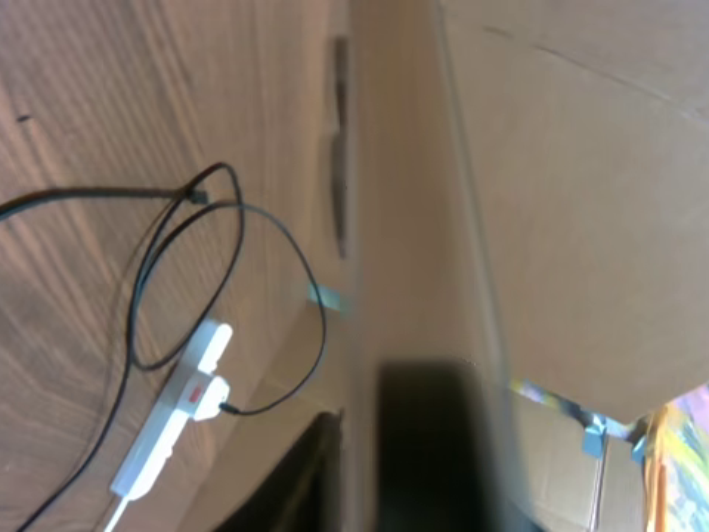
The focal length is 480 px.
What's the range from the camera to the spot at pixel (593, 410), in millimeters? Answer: It's 1005 millimeters away.
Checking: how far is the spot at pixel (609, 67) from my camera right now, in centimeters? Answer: The camera is 47.8 centimeters from the spot at pixel (609, 67).
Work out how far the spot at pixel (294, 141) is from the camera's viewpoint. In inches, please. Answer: Estimated at 23.9 inches.
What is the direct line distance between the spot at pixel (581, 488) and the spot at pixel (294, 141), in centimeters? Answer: Straight line: 91.6 centimeters.
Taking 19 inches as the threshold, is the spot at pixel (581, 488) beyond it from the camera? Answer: Yes
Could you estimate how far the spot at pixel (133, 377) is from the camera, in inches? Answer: Close to 18.4 inches.
